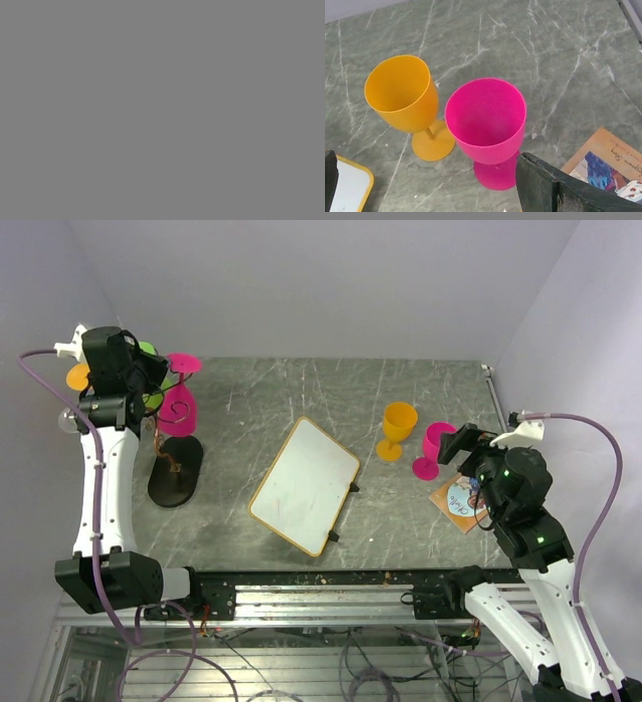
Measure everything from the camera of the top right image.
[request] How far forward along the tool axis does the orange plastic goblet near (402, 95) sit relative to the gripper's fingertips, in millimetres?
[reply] 217 millimetres.
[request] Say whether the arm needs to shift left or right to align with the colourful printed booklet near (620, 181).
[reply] Right.
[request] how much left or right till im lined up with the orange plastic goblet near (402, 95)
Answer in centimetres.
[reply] Left 4.7 centimetres.
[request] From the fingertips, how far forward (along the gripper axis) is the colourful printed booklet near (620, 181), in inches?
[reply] 4.3 inches.
